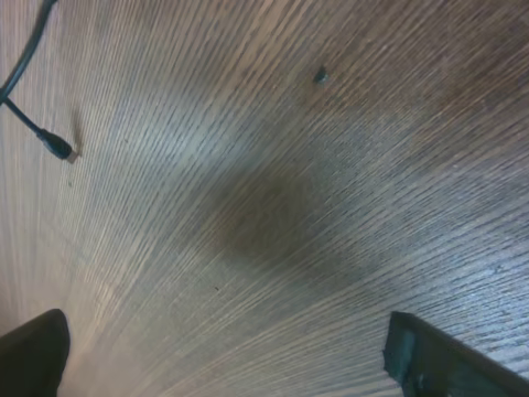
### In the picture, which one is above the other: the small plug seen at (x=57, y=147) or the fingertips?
the small plug seen at (x=57, y=147)

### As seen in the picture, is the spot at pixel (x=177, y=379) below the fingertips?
yes

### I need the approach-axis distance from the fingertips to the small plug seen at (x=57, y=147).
approx. 5.8 in

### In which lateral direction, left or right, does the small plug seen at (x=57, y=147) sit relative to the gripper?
left

